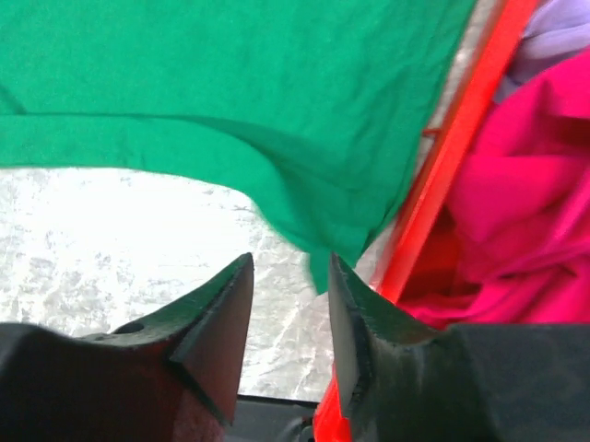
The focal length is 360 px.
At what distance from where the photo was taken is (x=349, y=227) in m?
0.280

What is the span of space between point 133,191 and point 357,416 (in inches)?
10.02

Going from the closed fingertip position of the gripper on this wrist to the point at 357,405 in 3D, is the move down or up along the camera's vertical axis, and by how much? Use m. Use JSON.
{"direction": "down", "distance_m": 0.018}

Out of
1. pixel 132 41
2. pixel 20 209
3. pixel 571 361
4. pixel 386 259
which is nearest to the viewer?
pixel 571 361

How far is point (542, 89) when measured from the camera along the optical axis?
162mm

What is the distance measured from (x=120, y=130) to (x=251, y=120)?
95 millimetres

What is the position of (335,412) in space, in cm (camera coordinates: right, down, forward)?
(2.1, 12.7, 23.8)

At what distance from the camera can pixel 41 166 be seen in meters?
0.270

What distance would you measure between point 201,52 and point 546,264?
26.0cm

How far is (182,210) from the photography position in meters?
0.278

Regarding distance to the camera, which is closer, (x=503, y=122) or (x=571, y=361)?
(x=571, y=361)

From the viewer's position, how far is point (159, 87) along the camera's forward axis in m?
0.259

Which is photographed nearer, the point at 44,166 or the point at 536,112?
the point at 536,112

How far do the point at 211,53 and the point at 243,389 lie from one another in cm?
27.1

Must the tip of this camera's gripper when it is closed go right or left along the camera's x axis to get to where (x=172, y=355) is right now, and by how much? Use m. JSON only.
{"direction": "left", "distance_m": 0.017}

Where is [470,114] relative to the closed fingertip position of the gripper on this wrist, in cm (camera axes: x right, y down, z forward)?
(9.4, -7.4, 4.1)

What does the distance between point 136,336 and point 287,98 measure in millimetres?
222

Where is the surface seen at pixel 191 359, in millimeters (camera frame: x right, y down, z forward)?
(-22, 27, 70)

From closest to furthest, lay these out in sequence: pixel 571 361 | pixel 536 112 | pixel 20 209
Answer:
pixel 571 361
pixel 536 112
pixel 20 209

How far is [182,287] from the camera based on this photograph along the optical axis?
0.957 feet

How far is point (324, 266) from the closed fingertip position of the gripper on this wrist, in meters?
0.141

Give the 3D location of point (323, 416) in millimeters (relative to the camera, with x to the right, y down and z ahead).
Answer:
(14, 132, 240)

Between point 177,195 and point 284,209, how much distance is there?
8.2 centimetres

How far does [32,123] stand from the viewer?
258mm

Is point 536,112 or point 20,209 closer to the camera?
point 536,112

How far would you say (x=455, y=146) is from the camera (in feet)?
0.632

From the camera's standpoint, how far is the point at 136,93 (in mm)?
259
